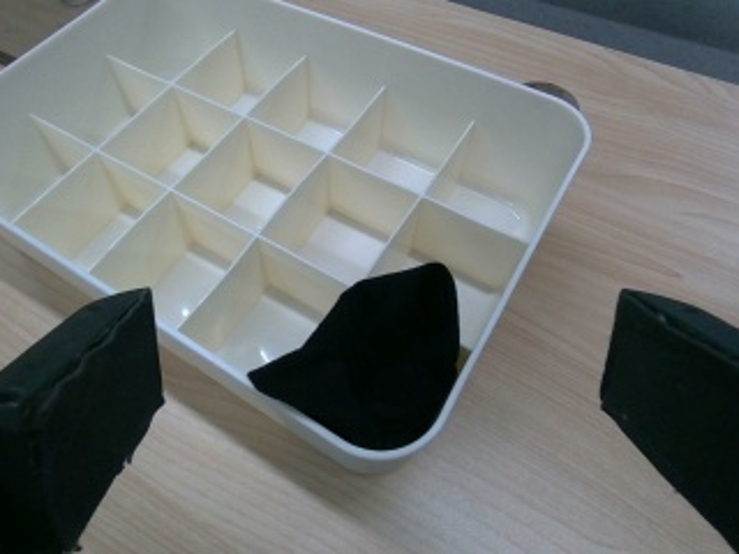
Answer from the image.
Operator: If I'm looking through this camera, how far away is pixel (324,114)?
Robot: 0.34 m
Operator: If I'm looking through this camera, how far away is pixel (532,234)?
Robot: 0.30 m
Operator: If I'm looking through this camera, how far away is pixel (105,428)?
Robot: 0.07 m
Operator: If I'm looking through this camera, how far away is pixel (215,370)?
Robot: 0.19 m
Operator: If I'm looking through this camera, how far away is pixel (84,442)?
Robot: 0.06 m
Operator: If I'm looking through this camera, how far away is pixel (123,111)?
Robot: 0.34 m
